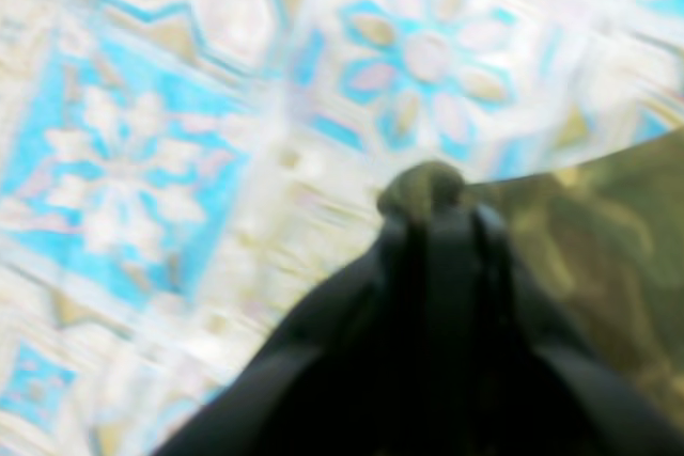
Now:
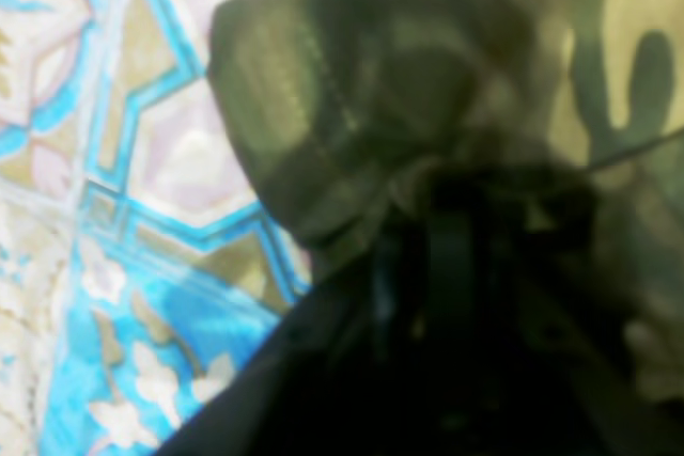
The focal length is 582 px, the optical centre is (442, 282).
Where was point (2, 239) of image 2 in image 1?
out of view
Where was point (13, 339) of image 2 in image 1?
out of view
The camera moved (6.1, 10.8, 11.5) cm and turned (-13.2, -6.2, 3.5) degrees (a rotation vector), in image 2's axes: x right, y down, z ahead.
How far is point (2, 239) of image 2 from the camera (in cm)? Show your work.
In image 1: out of view, so can't triangulate
Depth by eye ≈ 14.0 cm
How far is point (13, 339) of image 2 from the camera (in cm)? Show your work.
In image 1: out of view, so can't triangulate
Depth by eye ≈ 14.7 cm
